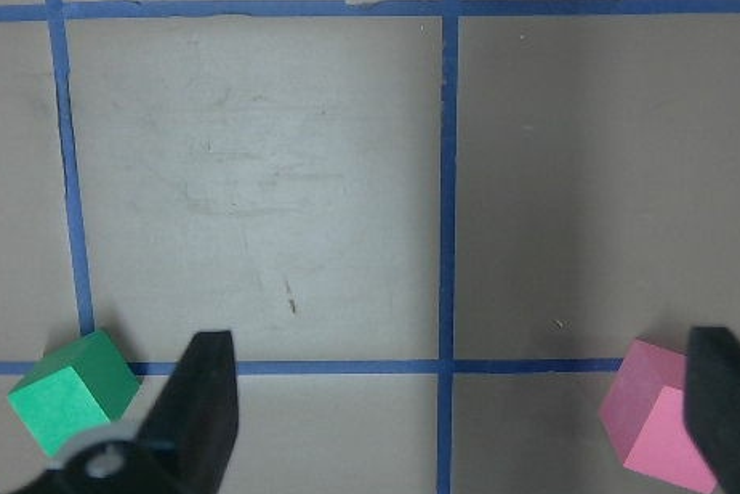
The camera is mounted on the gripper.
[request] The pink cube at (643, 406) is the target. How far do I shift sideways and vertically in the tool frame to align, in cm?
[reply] right 12.8, then down 16.9
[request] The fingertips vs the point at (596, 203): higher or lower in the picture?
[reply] lower
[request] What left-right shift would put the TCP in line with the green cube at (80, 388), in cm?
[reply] left 21.5
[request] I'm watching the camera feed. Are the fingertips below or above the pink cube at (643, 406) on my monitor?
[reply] above
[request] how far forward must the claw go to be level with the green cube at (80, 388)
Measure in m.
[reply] 0.265
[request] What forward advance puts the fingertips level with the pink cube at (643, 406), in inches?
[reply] 10.7
